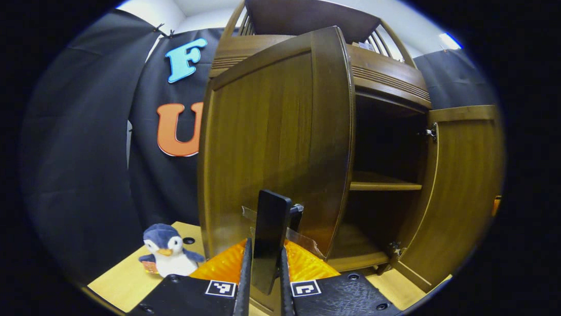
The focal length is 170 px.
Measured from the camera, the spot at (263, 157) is 18.7 cm away.
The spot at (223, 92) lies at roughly 25.0 cm from the camera.
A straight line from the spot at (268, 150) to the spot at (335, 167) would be 8.2 cm long.
